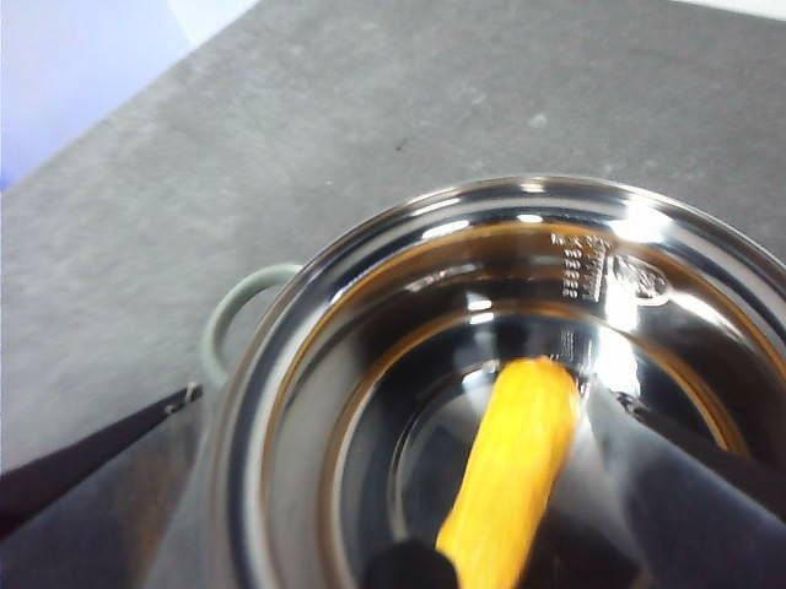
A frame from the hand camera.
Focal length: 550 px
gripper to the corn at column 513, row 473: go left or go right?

My answer: right.

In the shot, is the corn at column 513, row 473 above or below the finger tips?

The corn at column 513, row 473 appears below the finger tips in the shot.

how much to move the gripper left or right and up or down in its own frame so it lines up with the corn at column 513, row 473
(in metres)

Move the gripper 0.048 metres right and 0.085 metres down.

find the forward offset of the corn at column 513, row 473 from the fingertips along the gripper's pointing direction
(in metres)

0.078 metres along the approach axis.

